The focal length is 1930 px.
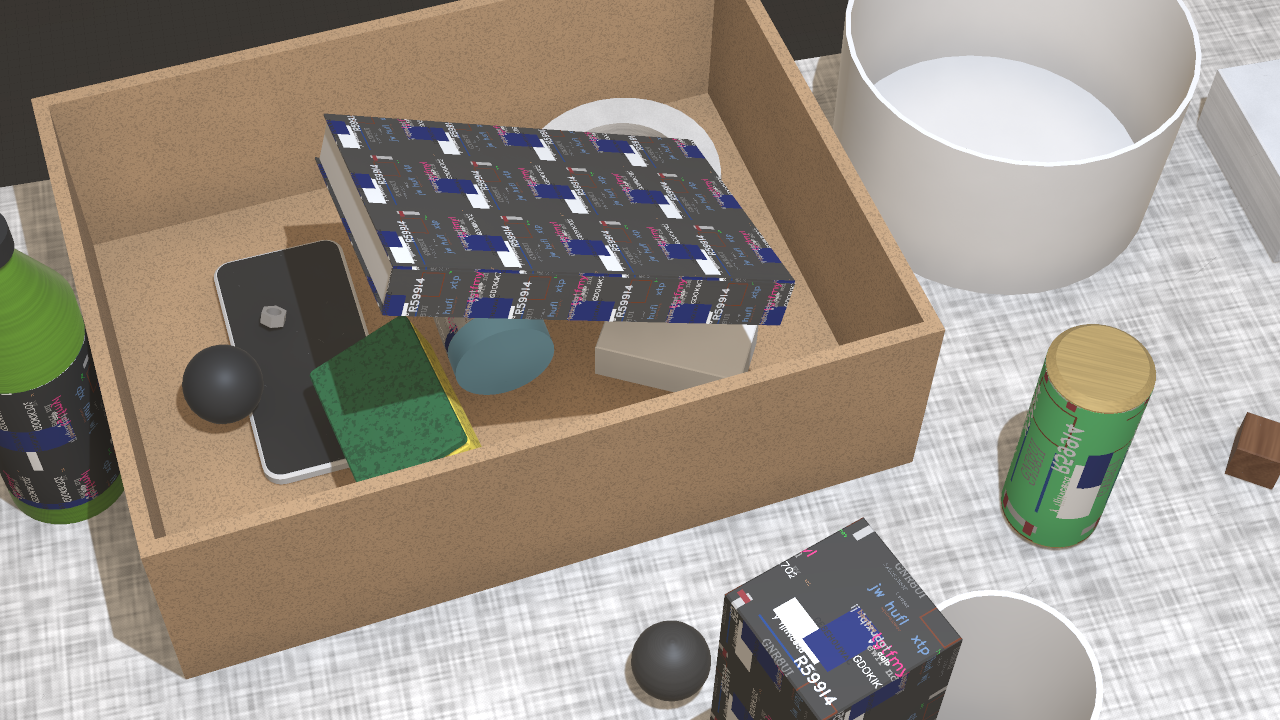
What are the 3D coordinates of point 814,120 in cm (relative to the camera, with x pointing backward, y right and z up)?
(-103.7, 9.4, 12.9)

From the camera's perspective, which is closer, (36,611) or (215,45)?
(36,611)

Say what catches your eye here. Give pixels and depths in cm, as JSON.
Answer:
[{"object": "phone", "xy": [292, 348], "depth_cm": 107.4}, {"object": "can", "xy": [1077, 434], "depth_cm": 93.4}]

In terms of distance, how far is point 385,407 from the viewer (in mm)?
997

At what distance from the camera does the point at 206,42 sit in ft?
8.179

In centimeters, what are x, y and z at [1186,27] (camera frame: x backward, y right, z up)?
(-109.8, 31.1, 18.9)

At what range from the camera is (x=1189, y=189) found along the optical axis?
1173mm

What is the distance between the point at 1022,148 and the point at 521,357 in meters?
0.353

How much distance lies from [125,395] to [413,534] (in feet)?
0.582

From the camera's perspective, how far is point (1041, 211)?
105.9 centimetres

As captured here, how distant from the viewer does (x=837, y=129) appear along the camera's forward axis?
113.8 cm

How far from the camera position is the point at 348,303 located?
43.06 inches

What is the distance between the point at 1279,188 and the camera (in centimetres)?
111.7

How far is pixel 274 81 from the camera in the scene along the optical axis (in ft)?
3.522

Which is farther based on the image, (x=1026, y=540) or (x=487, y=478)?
(x=1026, y=540)

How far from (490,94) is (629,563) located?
30.6 centimetres

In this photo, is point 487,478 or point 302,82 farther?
point 302,82

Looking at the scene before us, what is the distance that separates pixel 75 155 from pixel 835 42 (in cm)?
158.9
